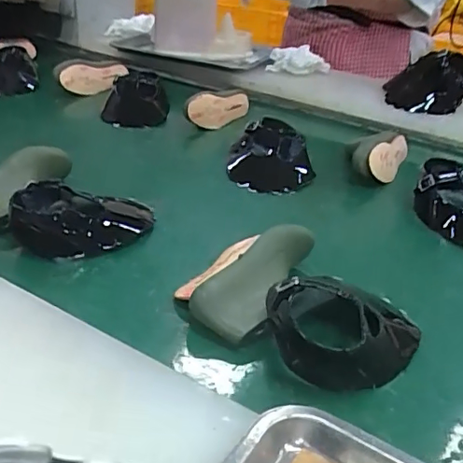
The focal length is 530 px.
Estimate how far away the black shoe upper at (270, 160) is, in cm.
86.8
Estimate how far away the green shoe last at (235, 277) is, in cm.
59.2
